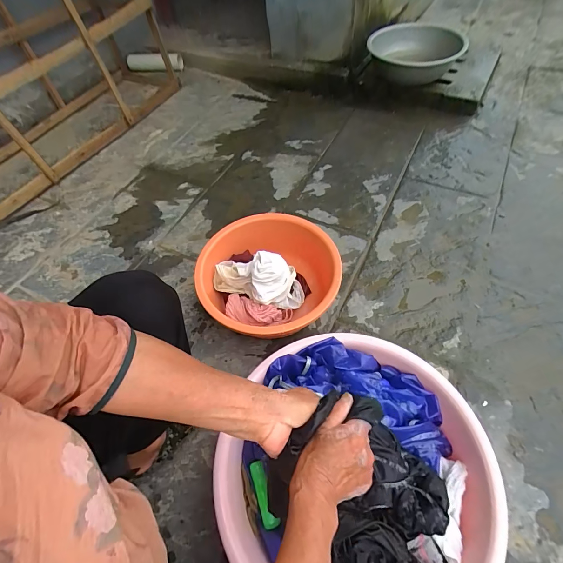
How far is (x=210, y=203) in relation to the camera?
1136 millimetres

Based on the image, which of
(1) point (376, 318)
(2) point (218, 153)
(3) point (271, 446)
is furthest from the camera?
(2) point (218, 153)

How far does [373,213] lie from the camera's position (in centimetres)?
102.6

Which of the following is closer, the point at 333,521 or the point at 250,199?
the point at 333,521

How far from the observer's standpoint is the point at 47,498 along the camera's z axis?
0.229 metres

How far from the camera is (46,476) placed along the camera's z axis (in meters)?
0.234

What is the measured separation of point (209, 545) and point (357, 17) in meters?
1.722

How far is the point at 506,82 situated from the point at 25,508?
1925mm

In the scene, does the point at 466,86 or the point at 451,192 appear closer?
the point at 451,192

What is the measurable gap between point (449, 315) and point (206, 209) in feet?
2.756

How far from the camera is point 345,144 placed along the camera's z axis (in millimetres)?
1251

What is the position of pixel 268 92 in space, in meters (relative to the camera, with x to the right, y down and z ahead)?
(-0.071, -1.015, 1.702)

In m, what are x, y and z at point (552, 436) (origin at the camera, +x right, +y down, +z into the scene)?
(0.561, 0.320, 0.656)

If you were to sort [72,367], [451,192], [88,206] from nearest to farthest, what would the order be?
[72,367]
[451,192]
[88,206]

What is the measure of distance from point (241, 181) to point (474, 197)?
2.622 feet

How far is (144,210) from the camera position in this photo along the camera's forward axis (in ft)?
3.787

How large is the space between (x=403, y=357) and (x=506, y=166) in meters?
0.934

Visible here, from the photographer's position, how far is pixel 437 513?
457mm

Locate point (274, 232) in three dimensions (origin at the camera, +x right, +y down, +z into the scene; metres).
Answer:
(-0.018, -0.133, 0.866)

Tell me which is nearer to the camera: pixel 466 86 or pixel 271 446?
pixel 271 446

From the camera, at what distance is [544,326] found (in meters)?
0.780

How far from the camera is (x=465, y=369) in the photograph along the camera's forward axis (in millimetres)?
729

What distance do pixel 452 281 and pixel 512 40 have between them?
1547mm
